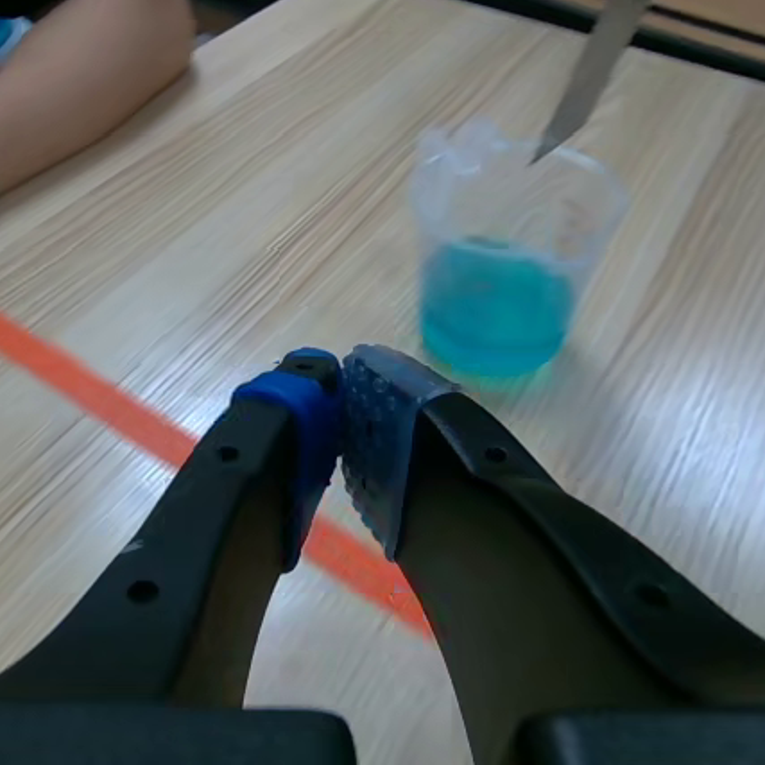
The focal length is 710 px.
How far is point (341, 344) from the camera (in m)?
0.372
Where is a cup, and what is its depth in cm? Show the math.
Pixel: (516, 232)
Endpoints: (459, 371), (534, 141)
Span in the image = √((534 − 459)² + (371 − 141)²) = 242 px
Actual span ≈ 11.7 cm
Depth = focal length × actual span / span in the image = 710 × 11.7 / 242 = 34.3 cm
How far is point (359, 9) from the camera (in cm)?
65.0
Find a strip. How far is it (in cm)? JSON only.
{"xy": [334, 549], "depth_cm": 29.5}
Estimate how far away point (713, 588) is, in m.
0.283
